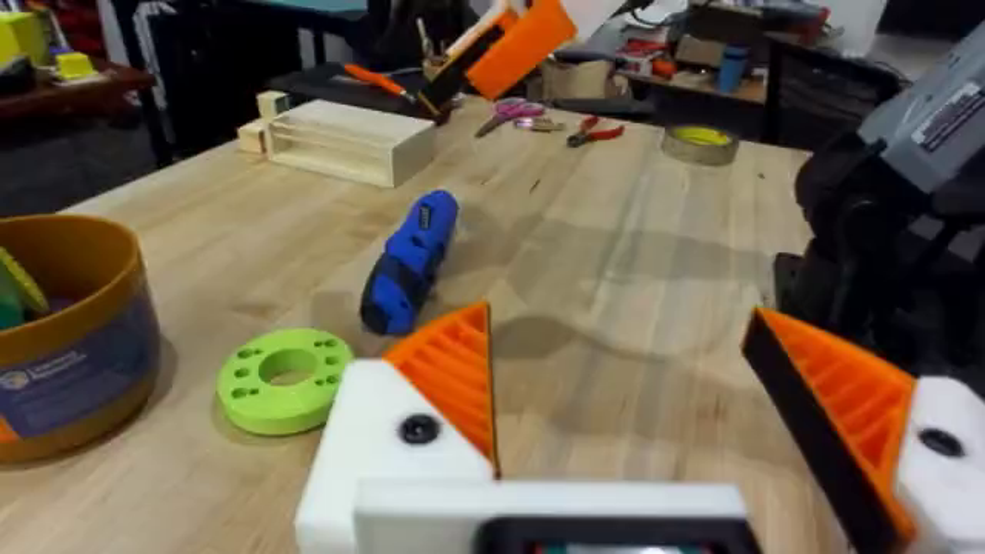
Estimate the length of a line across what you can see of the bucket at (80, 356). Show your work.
Real span ~ 14.9 cm
Edges: (80, 216), (80, 445)
Apparent span = 445 - 216 = 229 px
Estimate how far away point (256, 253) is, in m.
0.528
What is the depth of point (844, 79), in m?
1.365
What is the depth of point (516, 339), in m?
0.444
